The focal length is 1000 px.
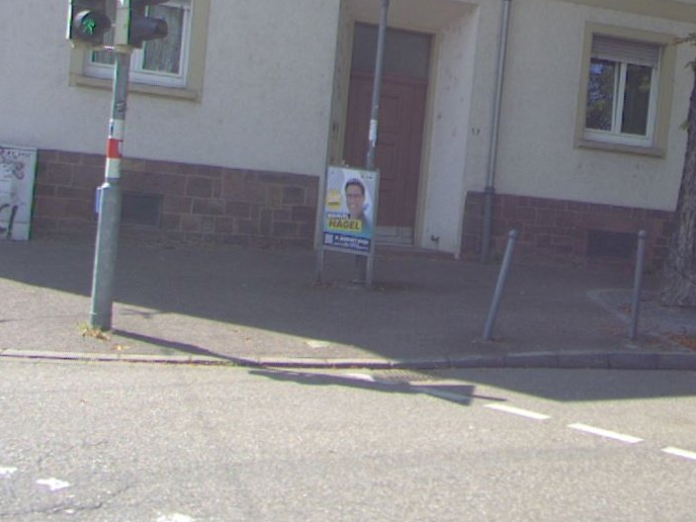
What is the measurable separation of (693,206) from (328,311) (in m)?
4.37

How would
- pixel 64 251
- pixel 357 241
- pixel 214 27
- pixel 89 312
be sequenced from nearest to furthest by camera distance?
pixel 89 312 → pixel 357 241 → pixel 64 251 → pixel 214 27

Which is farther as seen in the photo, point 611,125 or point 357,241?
point 611,125

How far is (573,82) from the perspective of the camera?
14.2m

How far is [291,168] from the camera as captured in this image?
1345cm

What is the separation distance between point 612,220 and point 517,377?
7.09m

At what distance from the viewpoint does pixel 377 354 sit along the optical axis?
27.7 ft

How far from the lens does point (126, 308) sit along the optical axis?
956cm

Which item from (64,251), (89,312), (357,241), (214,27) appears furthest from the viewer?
(214,27)

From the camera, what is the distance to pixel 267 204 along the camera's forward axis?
13.4 meters

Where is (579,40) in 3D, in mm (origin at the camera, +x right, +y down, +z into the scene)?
(3364, -3093, 14144)

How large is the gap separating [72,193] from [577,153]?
6.79 m

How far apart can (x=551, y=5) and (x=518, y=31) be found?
26.3 inches

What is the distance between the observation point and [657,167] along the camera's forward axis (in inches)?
572

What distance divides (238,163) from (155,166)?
1020 mm

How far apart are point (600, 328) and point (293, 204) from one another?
16.3ft

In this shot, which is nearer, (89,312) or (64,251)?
(89,312)

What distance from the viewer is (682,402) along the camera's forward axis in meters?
7.40

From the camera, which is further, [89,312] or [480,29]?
[480,29]

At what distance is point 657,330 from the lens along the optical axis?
32.8 feet

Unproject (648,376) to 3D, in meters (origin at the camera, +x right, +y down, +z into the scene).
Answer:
(2.60, 0.98, 8.38)

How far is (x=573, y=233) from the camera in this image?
1438 centimetres

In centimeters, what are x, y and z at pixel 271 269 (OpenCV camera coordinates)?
(-84, 9, 1199)
